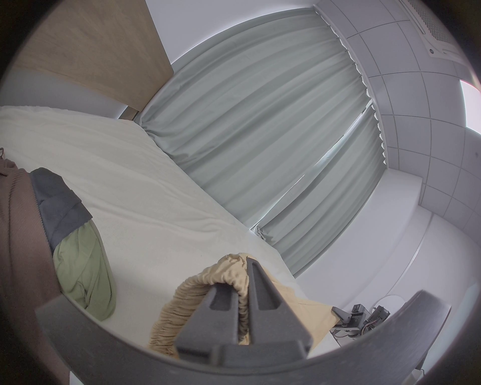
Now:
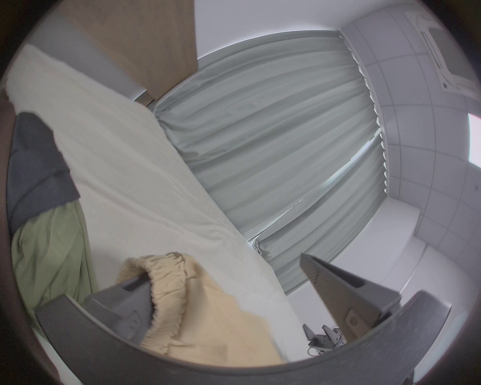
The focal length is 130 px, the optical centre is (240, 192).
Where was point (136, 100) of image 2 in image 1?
[121, 117]
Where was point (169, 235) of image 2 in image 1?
[164, 233]
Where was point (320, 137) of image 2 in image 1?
[307, 118]
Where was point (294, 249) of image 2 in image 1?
[297, 231]
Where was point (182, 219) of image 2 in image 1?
[176, 218]
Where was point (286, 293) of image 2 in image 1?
[295, 275]
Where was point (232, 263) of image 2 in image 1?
[229, 251]
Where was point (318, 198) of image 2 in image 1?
[313, 178]
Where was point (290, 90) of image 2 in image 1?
[268, 75]
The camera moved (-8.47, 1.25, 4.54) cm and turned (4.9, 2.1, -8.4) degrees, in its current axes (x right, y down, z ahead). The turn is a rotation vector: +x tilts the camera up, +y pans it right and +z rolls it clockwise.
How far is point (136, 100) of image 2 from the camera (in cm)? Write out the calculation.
Same point in image 1: (121, 117)
Lens distortion: too large to triangulate
Depth by eye ≈ 62.3 cm
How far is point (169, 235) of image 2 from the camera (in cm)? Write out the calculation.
Same point in image 1: (164, 233)
Lens distortion: too large to triangulate
Depth by eye ≈ 27.4 cm
